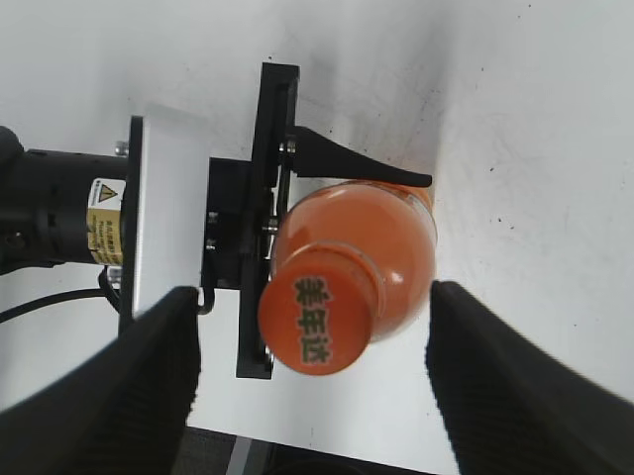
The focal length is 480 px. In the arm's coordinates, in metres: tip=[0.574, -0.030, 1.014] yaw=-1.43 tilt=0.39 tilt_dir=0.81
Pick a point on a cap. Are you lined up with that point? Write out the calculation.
Cap: pixel (317, 322)
Going straight down, the gripper lands at: (314, 321)
Error right in the image ~ 0.002 m
Error up in the image ~ 0.001 m
Image right, in the arm's axes = (cos(yaw), sin(yaw)) = (cos(-1.43), sin(-1.43)) = (0.140, -0.990)
Image up, in the arm's axes = (-sin(yaw), cos(yaw)) = (0.990, 0.140)
Move = error right * image right + error up * image up = 0.002 * (0.140, -0.990) + 0.001 * (0.990, 0.140) = (0.001, -0.002) m
New position = tip + move = (0.574, -0.030) + (0.001, -0.002) = (0.575, -0.032) m
Length of the move = sqrt(0.001**2 + (-0.002)**2) = 0.002 m
Lined up (within 0.02 m)? 0.002 < 0.02, so yes
